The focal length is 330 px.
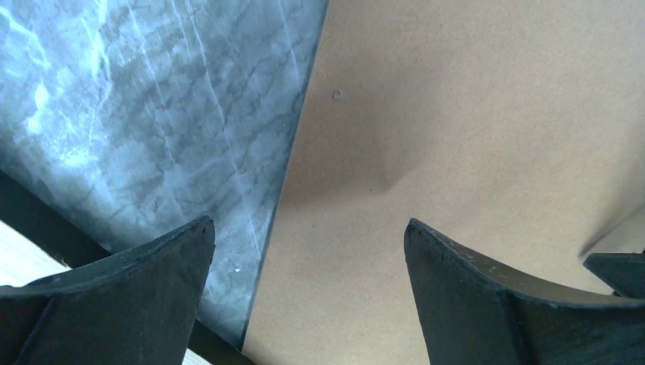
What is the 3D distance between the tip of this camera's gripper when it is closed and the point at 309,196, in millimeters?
16

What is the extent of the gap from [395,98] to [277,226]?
0.275ft

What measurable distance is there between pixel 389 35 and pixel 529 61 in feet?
0.27

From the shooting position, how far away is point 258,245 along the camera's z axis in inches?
6.49

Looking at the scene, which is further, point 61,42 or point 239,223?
point 239,223

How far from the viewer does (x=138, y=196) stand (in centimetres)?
13.7

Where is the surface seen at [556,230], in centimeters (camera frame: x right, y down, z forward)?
(16.4, 3.2, 22.7)

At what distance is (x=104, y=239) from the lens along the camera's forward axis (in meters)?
0.14

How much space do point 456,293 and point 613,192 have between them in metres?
0.22

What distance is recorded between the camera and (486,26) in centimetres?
15.2

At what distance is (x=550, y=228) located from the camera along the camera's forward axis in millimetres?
224

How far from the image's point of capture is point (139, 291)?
8.8cm

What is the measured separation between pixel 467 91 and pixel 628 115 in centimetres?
12.5

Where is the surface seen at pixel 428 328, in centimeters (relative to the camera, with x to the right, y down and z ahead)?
(3.7, 5.0, 11.4)

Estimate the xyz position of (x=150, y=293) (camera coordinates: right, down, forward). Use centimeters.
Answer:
(-4.9, 3.1, 9.4)

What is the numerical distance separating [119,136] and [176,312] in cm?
7.0

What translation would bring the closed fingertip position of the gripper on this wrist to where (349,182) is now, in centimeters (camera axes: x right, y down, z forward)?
(2.0, -1.8, 1.4)

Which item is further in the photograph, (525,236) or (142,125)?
(525,236)

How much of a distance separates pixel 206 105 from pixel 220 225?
5.6 cm

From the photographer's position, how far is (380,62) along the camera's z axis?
0.14 metres

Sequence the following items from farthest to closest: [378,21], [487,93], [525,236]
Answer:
[525,236] → [487,93] → [378,21]

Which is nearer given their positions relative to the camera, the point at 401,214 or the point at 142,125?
the point at 142,125

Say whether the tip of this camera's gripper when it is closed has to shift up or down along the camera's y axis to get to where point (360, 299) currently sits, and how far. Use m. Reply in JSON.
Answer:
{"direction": "down", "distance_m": 0.052}

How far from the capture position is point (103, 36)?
11.1cm

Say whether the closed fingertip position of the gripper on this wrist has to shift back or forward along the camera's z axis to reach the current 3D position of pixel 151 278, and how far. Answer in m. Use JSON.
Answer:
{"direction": "back", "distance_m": 0.055}

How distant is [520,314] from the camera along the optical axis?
0.06 meters

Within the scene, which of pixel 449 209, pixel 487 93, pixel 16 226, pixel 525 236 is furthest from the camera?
pixel 525 236
